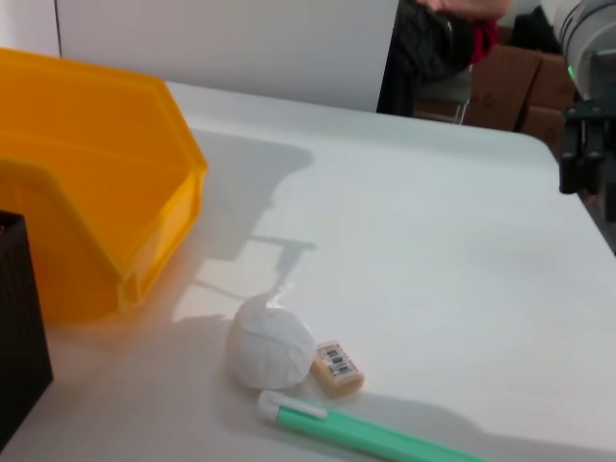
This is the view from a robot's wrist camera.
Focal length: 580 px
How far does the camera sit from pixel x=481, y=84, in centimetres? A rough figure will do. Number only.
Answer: 244
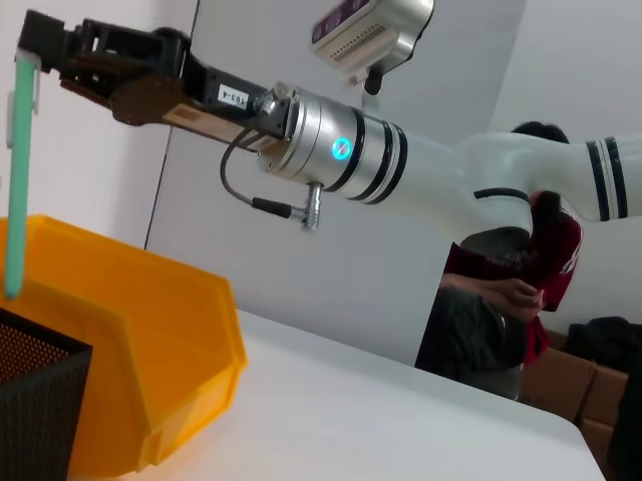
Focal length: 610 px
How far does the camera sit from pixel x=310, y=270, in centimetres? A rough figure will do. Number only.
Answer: 82
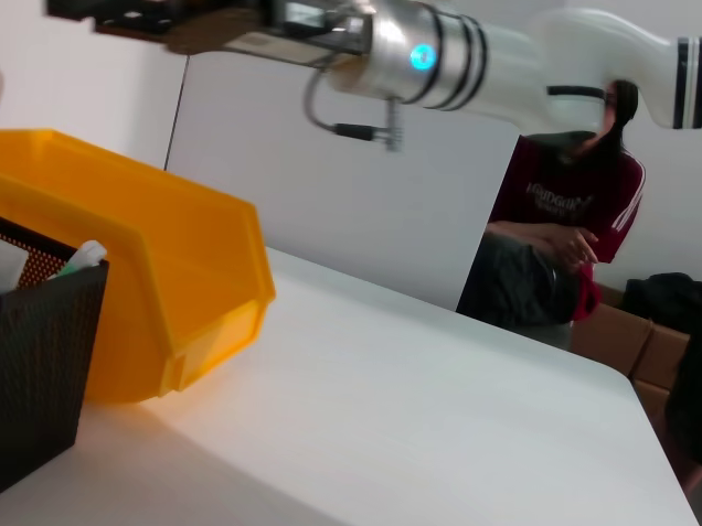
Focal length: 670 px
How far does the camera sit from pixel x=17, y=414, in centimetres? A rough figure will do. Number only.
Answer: 31
